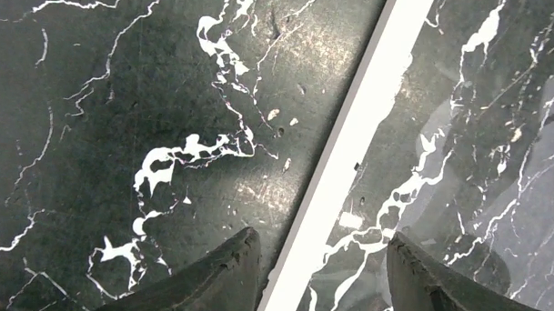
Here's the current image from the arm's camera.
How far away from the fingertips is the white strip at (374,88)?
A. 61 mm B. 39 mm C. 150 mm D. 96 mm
D
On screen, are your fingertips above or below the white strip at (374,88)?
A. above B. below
B
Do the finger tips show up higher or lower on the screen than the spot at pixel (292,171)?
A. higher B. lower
B
